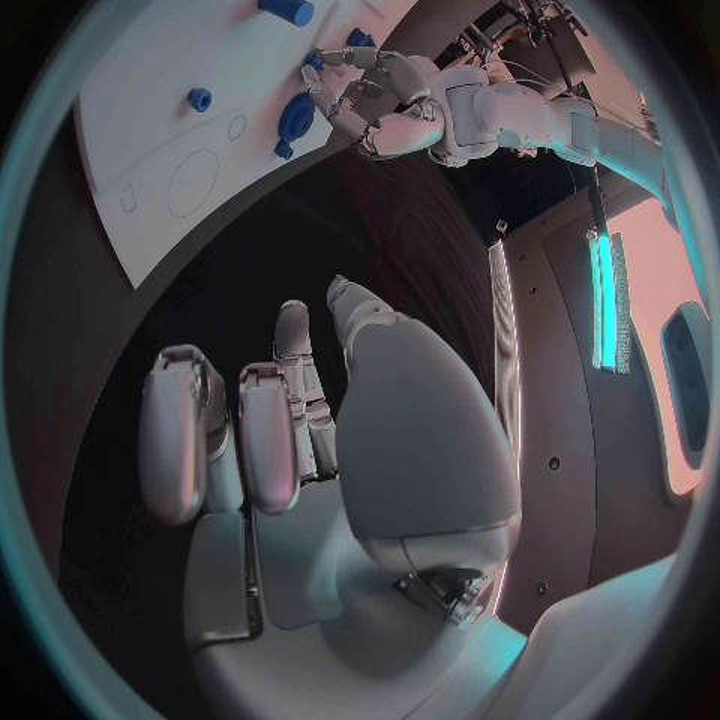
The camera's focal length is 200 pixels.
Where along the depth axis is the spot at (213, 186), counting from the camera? 7.4 inches.
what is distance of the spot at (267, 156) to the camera 9.5 inches.
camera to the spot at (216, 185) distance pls 7.5 inches.
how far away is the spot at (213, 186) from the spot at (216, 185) 0.2 inches.
